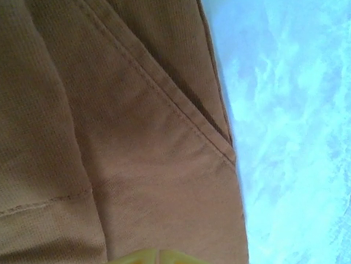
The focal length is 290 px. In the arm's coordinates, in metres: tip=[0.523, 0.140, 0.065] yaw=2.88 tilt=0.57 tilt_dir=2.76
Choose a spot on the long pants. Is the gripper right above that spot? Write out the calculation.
Long pants: at (74, 140)
Where the gripper would land: (105, 192)
Error right in the picture ≈ -0.011 m
Error up in the picture ≈ 0.029 m
Picture right, in the arm's axes = (cos(yaw), sin(yaw)) = (cos(2.88), sin(2.88)) = (-0.966, 0.259)
Picture up, in the arm's axes = (-sin(yaw), cos(yaw)) = (-0.259, -0.966)
Move = error right × picture right + error up × picture up = -0.011 × (-0.966, 0.259) + 0.029 × (-0.259, -0.966) = (0.003, -0.031) m
Target = tip + move = (0.523, 0.140) + (0.003, -0.031) = (0.526, 0.109) m
Distance to move = √(0.003² + (-0.031)²) = 0.031 m
Lined up (within 0.02 m)? 0.031 ≥ 0.02, so no
